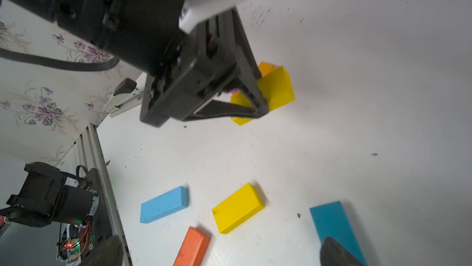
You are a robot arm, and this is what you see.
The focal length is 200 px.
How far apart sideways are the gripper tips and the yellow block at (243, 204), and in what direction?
1.2 inches to the right
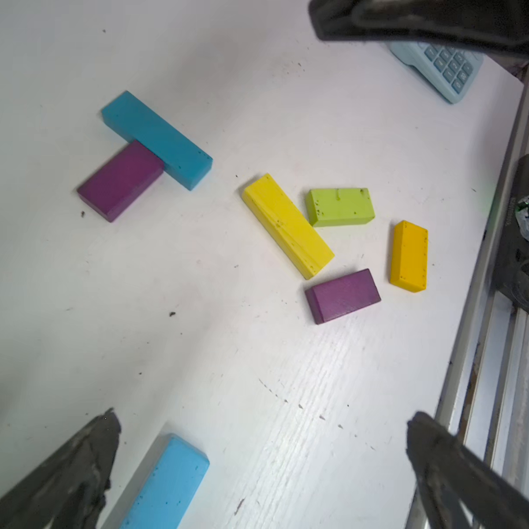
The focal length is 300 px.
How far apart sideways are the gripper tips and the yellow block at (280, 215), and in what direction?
0.6 inches to the right
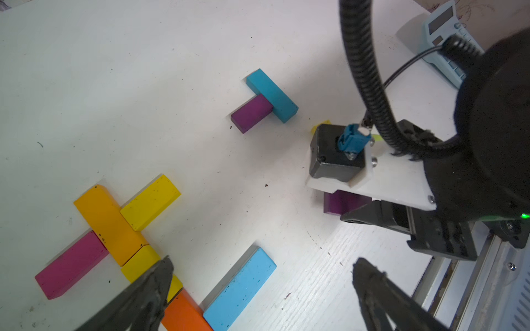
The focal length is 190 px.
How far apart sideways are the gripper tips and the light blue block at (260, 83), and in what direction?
0.1 inches to the left
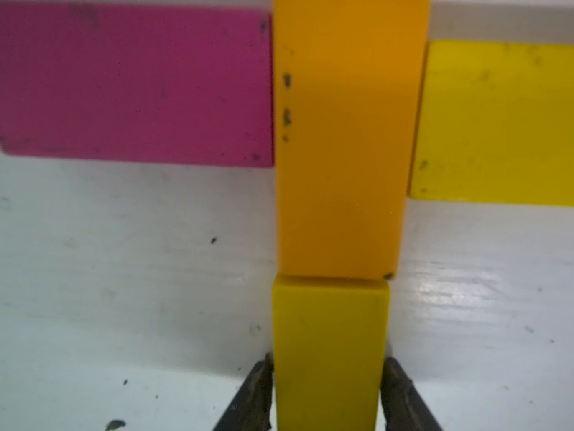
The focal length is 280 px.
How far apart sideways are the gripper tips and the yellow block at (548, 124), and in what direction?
1.8 inches to the right
